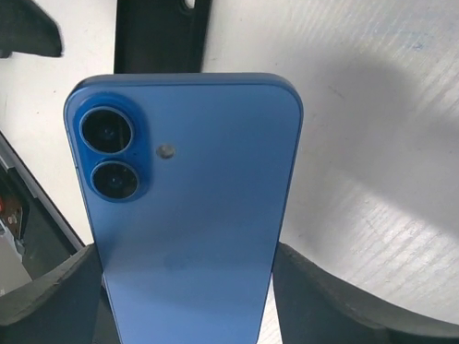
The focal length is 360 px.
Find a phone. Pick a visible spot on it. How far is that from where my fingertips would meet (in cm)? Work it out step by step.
Where the fingertips would meet: at (188, 253), depth ≈ 14.9 cm
Phone: at (185, 155), depth ≈ 11.3 cm
Forward = object depth - fingertip depth = 11.3 - 14.9 = -3.6 cm
Right of the fingertips ≈ -0.1 cm
Down from the fingertips ≈ -3.5 cm
Total distance = √(forward² + right² + down²) = √((-3.6)² + (-0.1)² + (-3.5)²) = 5.0 cm
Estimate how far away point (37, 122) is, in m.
0.39
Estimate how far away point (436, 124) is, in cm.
14.9
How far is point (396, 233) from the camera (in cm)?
17.0
